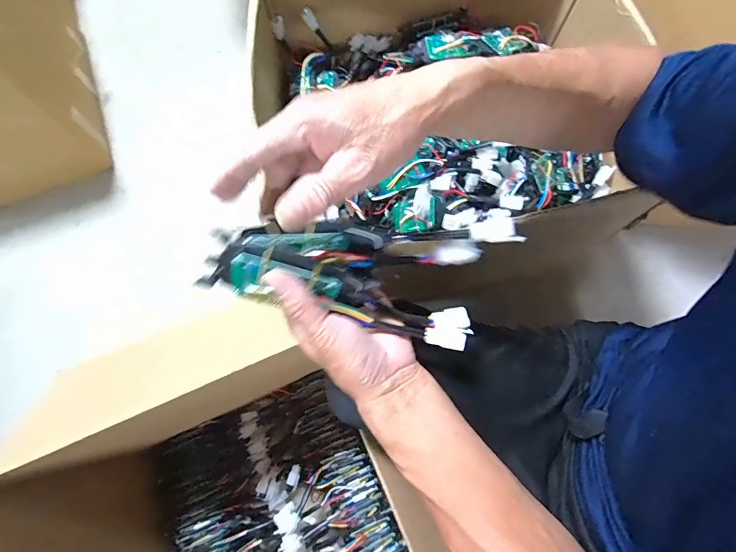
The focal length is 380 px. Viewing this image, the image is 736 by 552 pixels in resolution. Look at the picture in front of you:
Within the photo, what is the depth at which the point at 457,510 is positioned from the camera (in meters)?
0.27

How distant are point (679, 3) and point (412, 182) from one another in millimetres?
493

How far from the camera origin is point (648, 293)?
0.83 metres

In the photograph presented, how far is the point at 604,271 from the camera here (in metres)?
0.86

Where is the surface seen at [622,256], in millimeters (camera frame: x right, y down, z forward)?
(563, -44, 834)

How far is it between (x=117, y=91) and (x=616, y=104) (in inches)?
48.37

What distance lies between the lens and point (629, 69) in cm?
29.6

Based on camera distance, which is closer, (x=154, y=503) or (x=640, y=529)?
(x=640, y=529)

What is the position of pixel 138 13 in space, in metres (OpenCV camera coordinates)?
(-0.673, -0.771, 1.093)

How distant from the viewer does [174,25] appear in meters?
1.08

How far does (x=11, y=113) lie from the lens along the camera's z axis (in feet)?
2.27

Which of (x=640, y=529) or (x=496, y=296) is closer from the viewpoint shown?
(x=640, y=529)

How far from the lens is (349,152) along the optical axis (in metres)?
0.24

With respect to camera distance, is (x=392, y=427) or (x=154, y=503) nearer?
(x=392, y=427)

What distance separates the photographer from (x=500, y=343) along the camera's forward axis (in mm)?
405

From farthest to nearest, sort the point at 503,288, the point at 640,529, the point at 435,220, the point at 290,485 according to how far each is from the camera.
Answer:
the point at 503,288
the point at 290,485
the point at 435,220
the point at 640,529

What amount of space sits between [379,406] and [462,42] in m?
0.63

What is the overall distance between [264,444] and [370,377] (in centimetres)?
53.1

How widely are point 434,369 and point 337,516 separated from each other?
0.48 meters

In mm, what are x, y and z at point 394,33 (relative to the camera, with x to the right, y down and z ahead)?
(49, -449, 690)

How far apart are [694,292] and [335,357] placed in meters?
0.88

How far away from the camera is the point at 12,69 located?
72.7 centimetres

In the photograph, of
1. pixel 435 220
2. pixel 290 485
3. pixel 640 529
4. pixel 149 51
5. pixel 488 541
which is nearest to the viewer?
pixel 488 541
